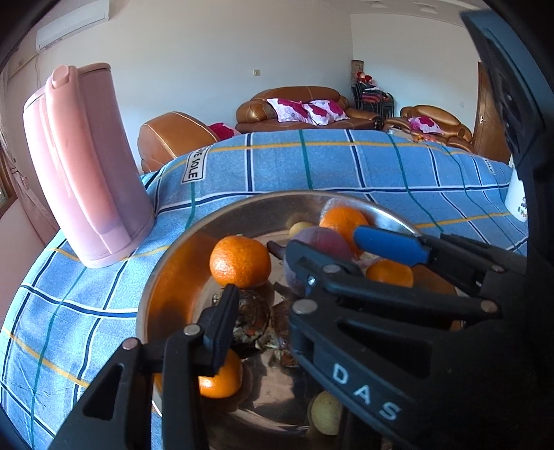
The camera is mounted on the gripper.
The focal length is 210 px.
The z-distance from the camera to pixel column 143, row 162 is 1.59 metres.
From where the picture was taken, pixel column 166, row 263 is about 0.15 metres away.
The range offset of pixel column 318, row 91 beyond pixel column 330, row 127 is 0.46 metres.
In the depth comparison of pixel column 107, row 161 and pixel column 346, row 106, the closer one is pixel column 107, row 161.
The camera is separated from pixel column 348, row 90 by 3.24 metres.
